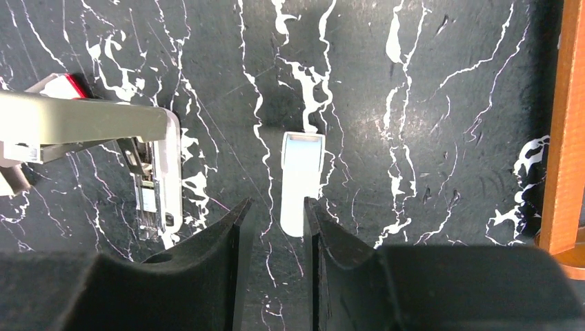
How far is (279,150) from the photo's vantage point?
0.719 feet

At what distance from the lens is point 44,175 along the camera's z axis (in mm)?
245

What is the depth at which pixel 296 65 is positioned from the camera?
0.630ft

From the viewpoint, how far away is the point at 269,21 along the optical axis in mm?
182

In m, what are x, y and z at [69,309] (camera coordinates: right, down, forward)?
(-0.025, 0.016, 0.033)

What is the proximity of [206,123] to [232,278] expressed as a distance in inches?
5.44

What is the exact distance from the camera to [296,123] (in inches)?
8.23

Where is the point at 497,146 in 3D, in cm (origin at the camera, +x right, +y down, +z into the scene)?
(14.1, -1.5, 20.4)

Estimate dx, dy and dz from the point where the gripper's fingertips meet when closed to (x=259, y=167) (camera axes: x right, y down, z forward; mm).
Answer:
(-18, -19, 77)

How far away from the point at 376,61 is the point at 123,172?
0.681ft

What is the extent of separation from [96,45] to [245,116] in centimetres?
10.7

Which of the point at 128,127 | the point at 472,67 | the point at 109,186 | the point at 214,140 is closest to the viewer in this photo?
the point at 128,127

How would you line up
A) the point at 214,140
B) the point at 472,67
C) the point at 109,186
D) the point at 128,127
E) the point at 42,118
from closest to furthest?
the point at 42,118 < the point at 128,127 < the point at 472,67 < the point at 214,140 < the point at 109,186

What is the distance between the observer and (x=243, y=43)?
7.44 inches

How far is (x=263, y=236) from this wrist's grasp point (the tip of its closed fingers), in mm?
115

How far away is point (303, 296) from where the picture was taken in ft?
0.928

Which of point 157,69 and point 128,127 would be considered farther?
point 157,69

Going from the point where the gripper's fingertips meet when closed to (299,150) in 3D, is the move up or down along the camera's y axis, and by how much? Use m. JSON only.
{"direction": "up", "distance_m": 0.029}

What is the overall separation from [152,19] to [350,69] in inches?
5.07

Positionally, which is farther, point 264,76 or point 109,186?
point 109,186

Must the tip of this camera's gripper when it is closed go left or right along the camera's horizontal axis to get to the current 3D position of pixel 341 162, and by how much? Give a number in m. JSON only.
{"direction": "right", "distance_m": 0.043}

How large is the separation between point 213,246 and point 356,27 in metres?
0.156

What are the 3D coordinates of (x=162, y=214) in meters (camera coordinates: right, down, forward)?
(-0.099, 0.035, 0.226)

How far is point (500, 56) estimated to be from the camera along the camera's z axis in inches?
7.09

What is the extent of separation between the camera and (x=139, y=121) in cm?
16.2

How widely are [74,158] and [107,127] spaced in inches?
5.35

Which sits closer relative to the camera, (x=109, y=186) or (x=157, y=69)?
(x=157, y=69)
